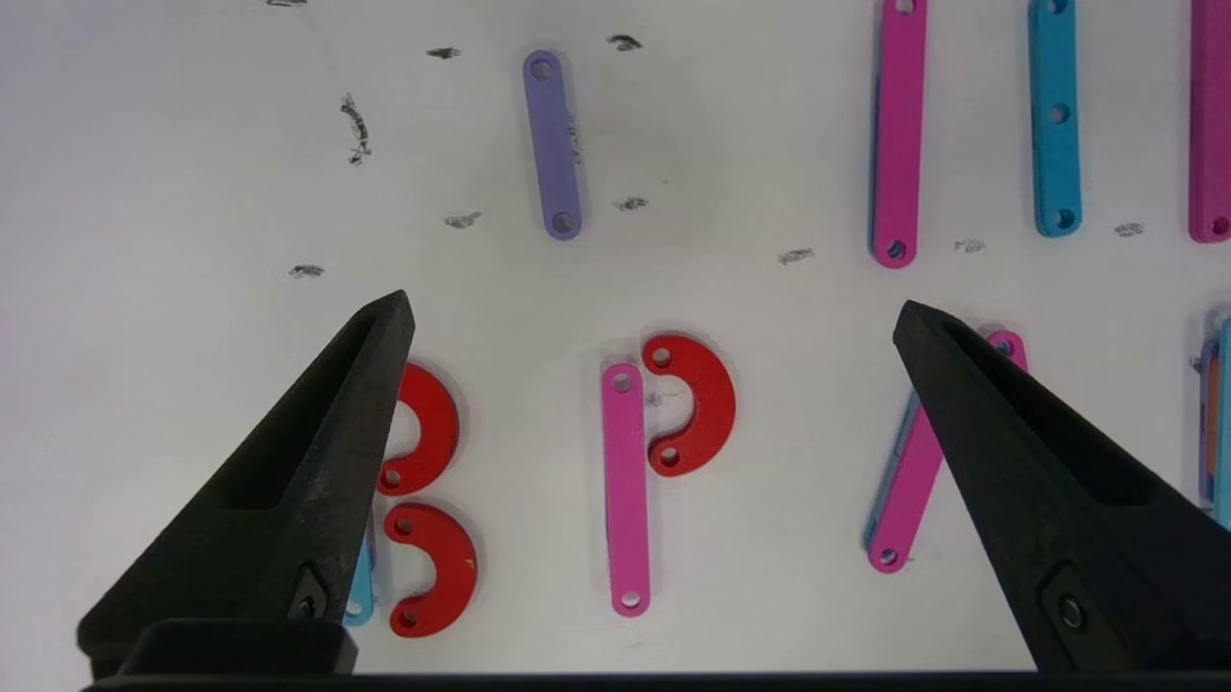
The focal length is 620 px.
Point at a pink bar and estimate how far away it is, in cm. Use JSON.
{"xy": [626, 459], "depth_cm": 30.6}
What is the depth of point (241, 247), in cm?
30.0
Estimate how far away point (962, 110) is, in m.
0.30
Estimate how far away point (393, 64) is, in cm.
29.5
